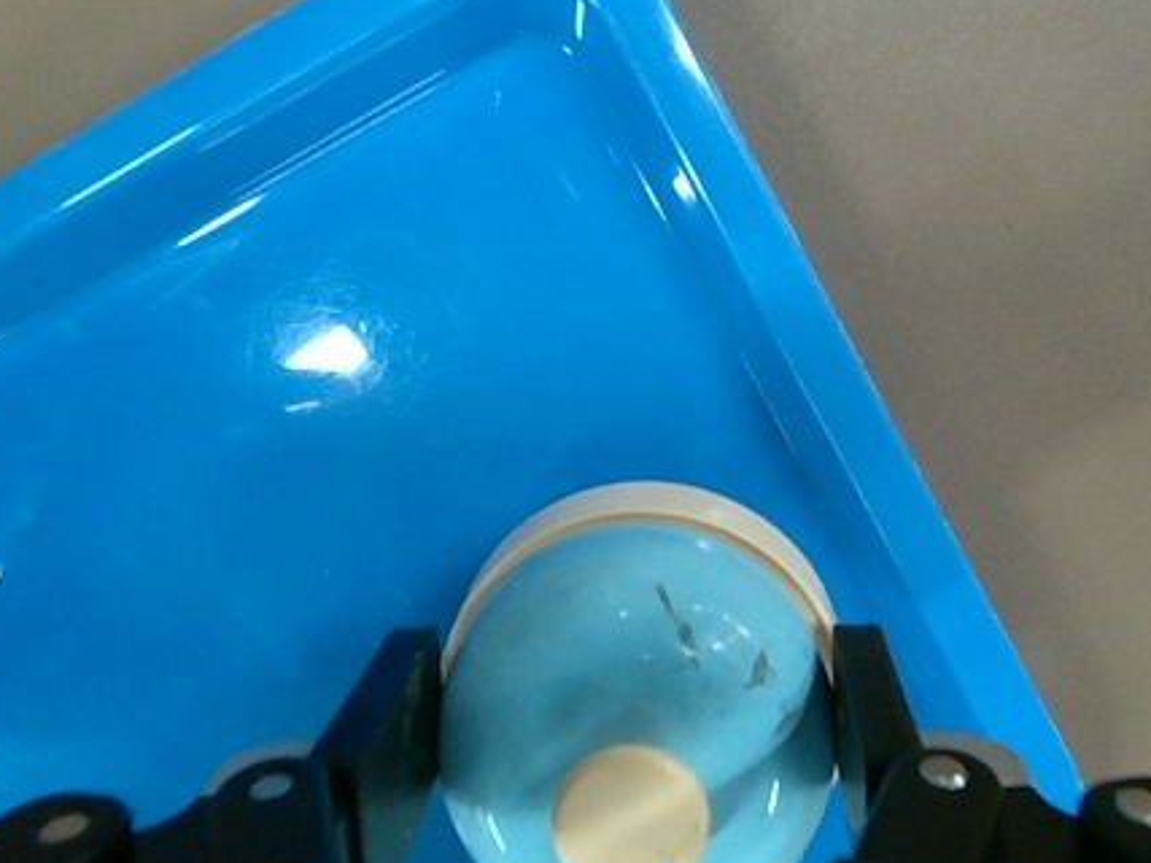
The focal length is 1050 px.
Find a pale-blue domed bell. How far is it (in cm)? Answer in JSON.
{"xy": [632, 699], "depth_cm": 12.7}
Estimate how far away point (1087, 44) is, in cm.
24.1
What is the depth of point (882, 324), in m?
0.250
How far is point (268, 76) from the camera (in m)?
0.219
